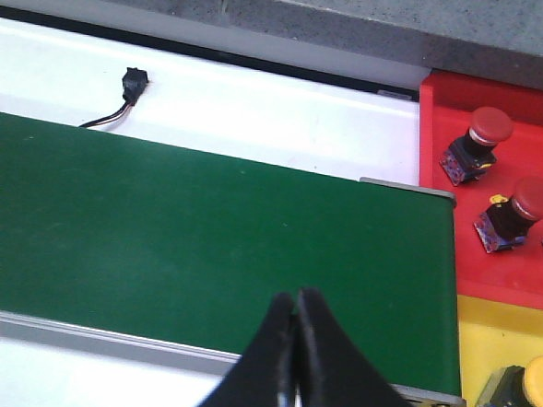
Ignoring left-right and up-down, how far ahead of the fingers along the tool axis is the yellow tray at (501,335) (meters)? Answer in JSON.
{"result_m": 0.216}
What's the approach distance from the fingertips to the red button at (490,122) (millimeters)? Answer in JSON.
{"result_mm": 297}
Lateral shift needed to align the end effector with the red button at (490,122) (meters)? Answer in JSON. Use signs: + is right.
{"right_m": 0.166}
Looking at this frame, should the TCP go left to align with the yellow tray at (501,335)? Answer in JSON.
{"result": false}
